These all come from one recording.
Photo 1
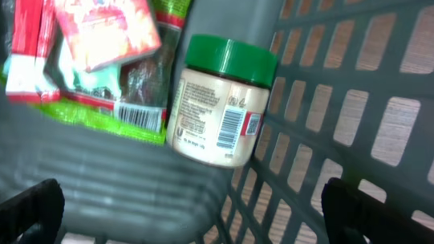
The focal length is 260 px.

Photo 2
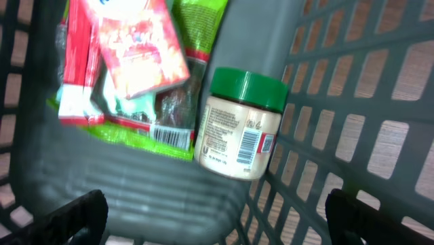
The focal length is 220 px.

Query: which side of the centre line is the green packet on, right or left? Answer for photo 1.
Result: left
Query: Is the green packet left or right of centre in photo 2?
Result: left
